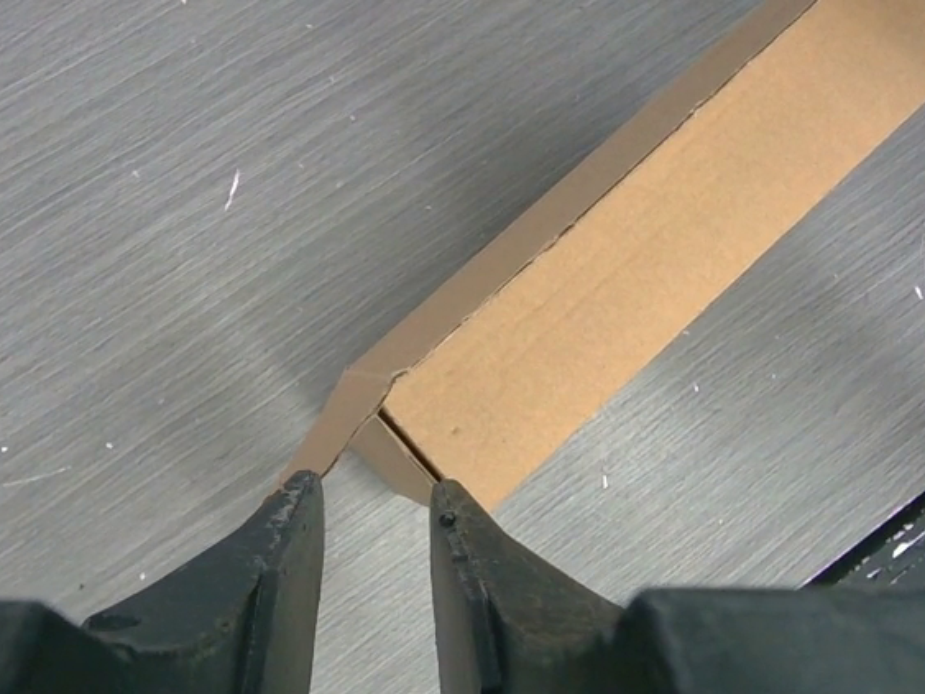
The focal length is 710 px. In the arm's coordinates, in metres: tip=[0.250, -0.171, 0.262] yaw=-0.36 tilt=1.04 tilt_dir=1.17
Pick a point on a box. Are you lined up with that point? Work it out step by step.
Box: pixel (503, 362)
Where the gripper would land if lowered straight down: (346, 504)
Offset right in the picture ≈ 0.044 m
Offset up in the picture ≈ 0.041 m
Picture right, in the arm's axes = (cos(yaw), sin(yaw)) = (cos(-0.36), sin(-0.36)) = (0.936, -0.352)
Picture up, in the arm's axes = (-sin(yaw), cos(yaw)) = (0.352, 0.936)
Move = offset right × picture right + offset up × picture up = 0.044 × (0.936, -0.352) + 0.041 × (0.352, 0.936) = (0.056, 0.023) m
Target = tip + move = (0.250, -0.171) + (0.056, 0.023) = (0.306, -0.148) m
Length of the move = √(0.056² + 0.023²) = 0.061 m
Lined up (within 0.02 m)? 0.061 ≥ 0.02, so no
